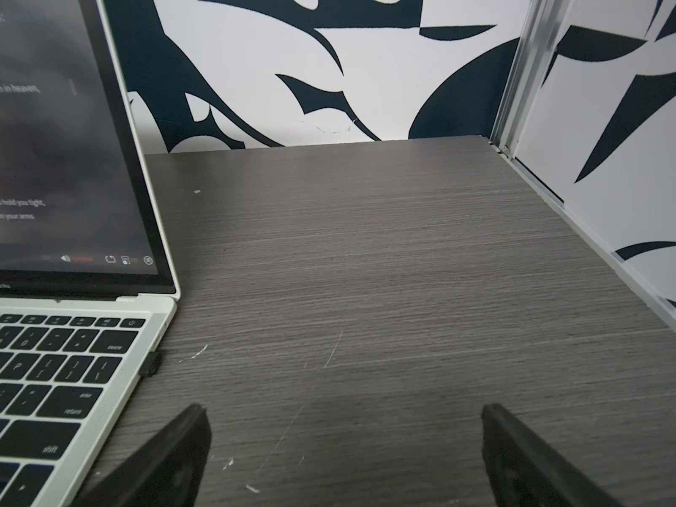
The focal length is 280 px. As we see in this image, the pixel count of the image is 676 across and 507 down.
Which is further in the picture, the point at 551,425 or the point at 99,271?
the point at 99,271

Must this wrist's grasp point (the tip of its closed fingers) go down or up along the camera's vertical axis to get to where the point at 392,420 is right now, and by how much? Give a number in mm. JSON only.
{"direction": "down", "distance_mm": 39}

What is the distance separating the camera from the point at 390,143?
1.424ft

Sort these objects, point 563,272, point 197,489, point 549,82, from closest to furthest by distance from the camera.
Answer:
point 197,489 → point 563,272 → point 549,82

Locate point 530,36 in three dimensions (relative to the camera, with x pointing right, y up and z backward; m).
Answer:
(0.257, 0.270, -0.370)

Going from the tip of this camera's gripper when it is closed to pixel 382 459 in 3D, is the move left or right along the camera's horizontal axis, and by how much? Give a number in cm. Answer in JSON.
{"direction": "right", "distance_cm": 1.9}

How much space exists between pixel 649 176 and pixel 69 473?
49.6cm

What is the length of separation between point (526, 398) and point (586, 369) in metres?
0.05

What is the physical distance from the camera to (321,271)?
244mm

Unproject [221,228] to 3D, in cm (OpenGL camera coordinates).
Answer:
(-11.6, 2.3, -28.9)

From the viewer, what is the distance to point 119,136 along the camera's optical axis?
17.0 cm

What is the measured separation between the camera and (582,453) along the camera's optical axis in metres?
0.15

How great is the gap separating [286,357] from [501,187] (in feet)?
1.03

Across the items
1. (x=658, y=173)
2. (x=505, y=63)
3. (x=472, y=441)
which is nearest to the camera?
(x=472, y=441)

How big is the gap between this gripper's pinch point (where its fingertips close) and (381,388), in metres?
0.09

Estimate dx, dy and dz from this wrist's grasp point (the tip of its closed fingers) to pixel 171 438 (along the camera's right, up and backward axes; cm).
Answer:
(-4.5, 0.9, 2.4)

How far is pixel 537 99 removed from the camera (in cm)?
39.3

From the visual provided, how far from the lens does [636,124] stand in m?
0.28

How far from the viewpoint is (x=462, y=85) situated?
16.19 inches

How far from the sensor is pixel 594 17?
315 millimetres

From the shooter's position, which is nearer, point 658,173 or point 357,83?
point 658,173

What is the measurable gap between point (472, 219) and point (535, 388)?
167 mm

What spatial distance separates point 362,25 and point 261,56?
0.14 metres

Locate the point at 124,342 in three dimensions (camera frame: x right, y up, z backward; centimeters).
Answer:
(-14.3, -5.5, -19.6)

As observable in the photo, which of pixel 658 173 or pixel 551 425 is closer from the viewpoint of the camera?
pixel 551 425

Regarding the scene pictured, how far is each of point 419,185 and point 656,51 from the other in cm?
24.5

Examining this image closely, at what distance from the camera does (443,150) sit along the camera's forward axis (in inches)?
16.33
